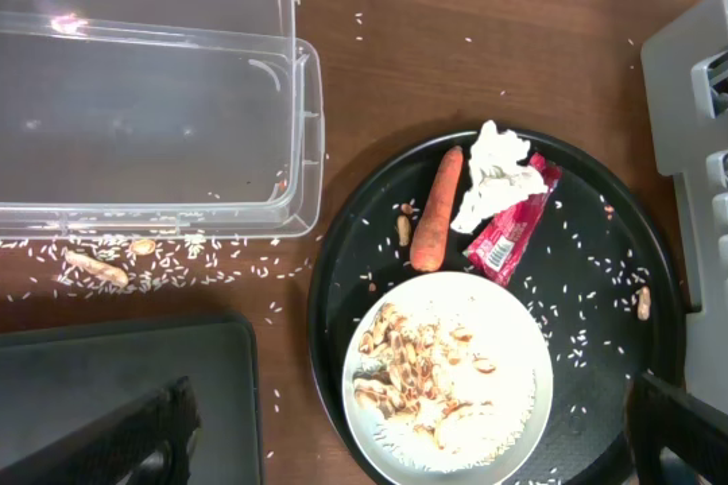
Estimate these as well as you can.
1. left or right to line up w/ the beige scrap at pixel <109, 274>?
Should be left.
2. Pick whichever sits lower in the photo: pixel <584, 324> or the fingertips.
The fingertips are lower in the photo.
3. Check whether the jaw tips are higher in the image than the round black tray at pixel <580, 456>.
Yes.
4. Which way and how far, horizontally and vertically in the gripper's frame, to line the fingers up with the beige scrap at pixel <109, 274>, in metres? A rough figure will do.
It's 0.25 metres left and 0.11 metres down in the gripper's frame.
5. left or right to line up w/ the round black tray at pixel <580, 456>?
Should be right.
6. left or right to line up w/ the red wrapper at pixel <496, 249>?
Should be right.
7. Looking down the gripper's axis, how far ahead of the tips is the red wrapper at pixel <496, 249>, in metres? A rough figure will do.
Estimated 0.30 metres.
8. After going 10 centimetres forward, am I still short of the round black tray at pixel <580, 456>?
Yes.
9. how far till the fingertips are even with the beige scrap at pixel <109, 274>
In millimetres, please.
234 millimetres or so.
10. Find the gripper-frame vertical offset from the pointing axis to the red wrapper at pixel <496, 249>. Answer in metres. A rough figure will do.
Move 0.12 metres down.
